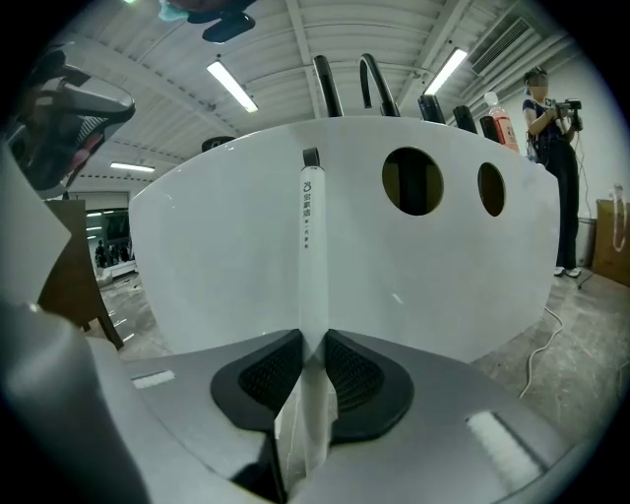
### hey which is further back, the spot at pixel (311, 318) or the spot at pixel (195, 304)
The spot at pixel (195, 304)

### Determine whether the spot at pixel (347, 192) is positioned at a distance of less than 10 centimetres from the camera.
No

### distance from camera to the spot at pixel (250, 240)?
About 20.9 centimetres

### Give the depth of the spot at pixel (353, 164) relative to the camera.
About 18.3 centimetres

### Distance of the spot at pixel (243, 251) from the lens?
About 21.2 centimetres

### Camera-to-spot at pixel (397, 131) range?
About 16.7 centimetres

### how far is the spot at pixel (347, 192) from the spot at pixel (195, 304) in real life
About 33.5 centimetres

